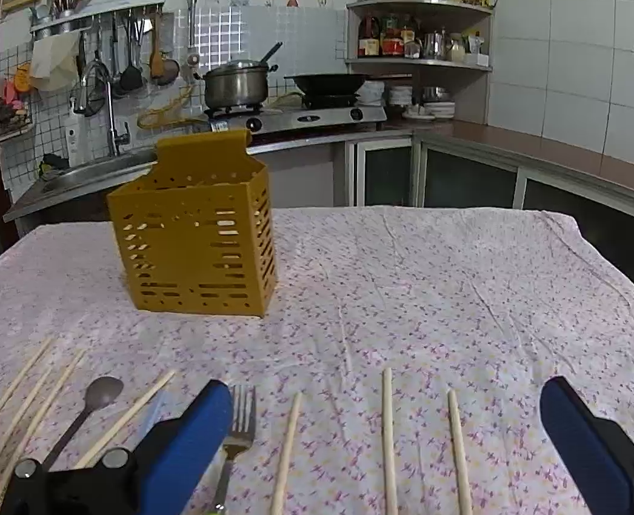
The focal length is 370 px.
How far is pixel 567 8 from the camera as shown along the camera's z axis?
1131 millimetres

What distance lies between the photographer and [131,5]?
1127 millimetres

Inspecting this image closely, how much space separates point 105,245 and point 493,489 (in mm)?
603

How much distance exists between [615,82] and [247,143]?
1.61 m

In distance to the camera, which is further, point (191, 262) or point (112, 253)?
point (112, 253)

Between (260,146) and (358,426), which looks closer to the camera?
(358,426)

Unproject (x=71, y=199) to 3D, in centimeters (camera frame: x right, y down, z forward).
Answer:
(-78.7, -18.3, 98.3)

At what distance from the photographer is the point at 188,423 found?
0.09 metres

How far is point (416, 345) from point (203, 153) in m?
0.29

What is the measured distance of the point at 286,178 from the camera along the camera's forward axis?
135.7 cm

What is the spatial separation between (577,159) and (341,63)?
131.0cm

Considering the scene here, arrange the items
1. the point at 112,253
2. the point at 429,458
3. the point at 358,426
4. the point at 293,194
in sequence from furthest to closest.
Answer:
1. the point at 293,194
2. the point at 112,253
3. the point at 358,426
4. the point at 429,458

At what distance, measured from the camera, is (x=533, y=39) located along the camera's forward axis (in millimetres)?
1351

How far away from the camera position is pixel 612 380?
0.762 ft

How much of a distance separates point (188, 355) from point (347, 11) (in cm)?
200.1

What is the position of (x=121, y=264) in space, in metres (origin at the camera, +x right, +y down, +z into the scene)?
(-0.278, 0.007, 0.475)

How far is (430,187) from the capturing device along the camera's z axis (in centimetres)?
154.1

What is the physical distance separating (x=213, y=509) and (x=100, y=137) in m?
1.62

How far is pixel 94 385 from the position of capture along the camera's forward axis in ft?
0.91

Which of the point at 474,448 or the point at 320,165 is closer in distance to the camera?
the point at 474,448

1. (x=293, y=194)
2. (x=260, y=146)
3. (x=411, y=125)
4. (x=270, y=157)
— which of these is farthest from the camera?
(x=411, y=125)

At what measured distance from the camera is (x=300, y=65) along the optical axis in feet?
5.67

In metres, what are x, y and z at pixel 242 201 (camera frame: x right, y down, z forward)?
(-0.066, -0.048, 0.317)
